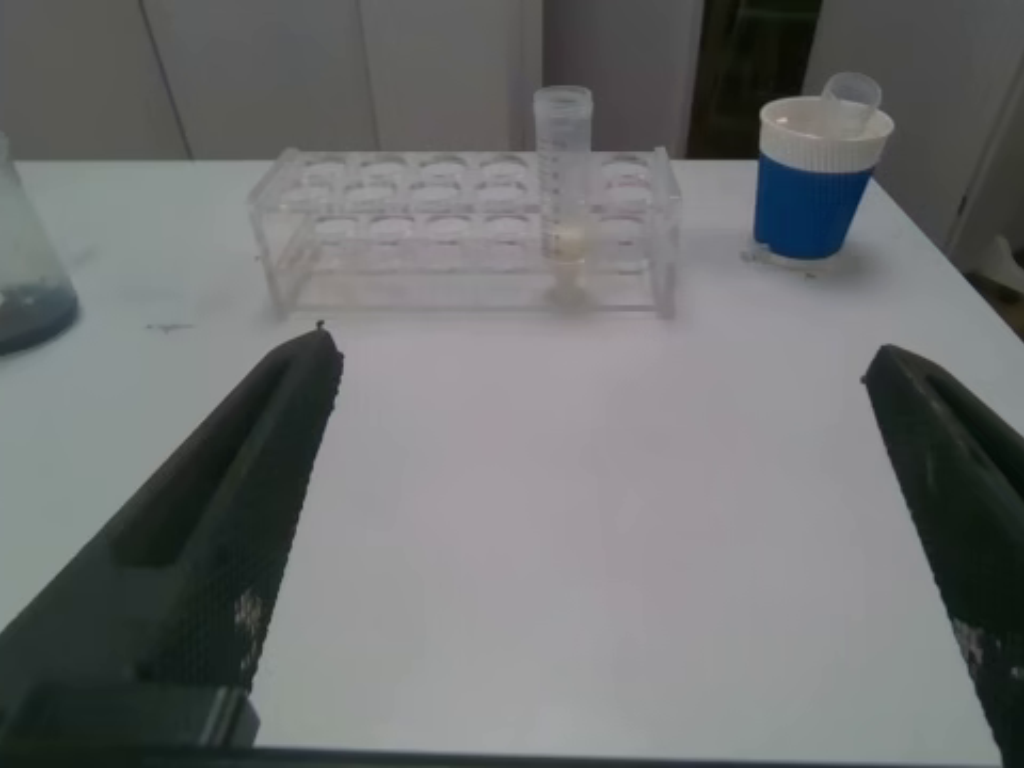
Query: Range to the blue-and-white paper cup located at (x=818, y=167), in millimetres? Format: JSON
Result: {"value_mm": 407}
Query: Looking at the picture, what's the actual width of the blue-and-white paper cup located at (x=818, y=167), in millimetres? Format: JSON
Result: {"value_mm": 64}
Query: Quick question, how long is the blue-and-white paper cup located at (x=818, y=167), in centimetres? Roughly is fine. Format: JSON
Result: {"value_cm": 10}
